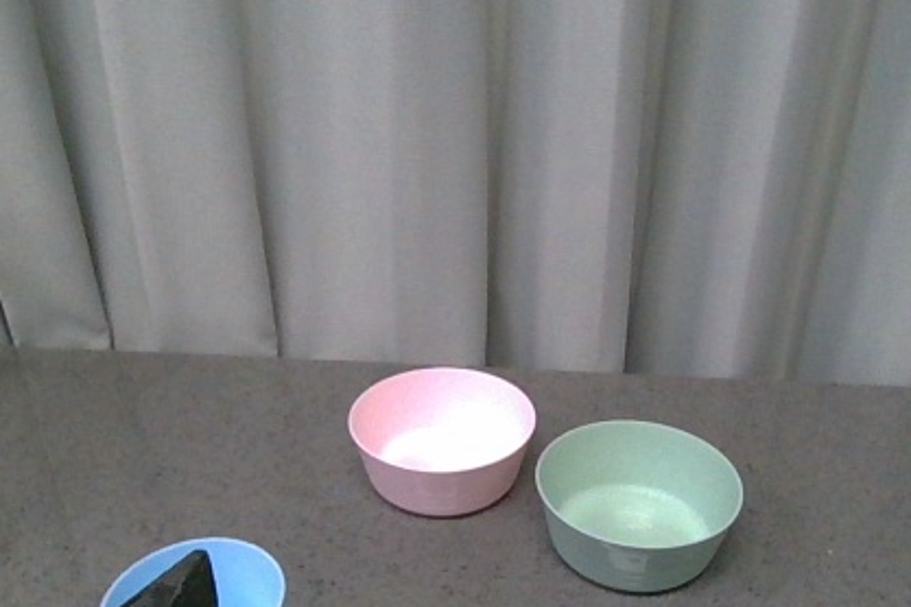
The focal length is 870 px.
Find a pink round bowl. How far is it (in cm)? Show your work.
Position in the image: (442, 435)
Edge pixels: (355, 442), (527, 442)
Size in the image = 527 - 355 = 172 px
True size: about 11.2 cm
Depth = focal length * true size / size in the image = 870 * 11.2 / 172 = 56.7 cm
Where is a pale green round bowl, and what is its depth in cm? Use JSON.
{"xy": [641, 498], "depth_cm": 55.1}
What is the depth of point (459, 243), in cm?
65.9
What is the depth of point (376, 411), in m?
0.589
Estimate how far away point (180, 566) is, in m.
0.091
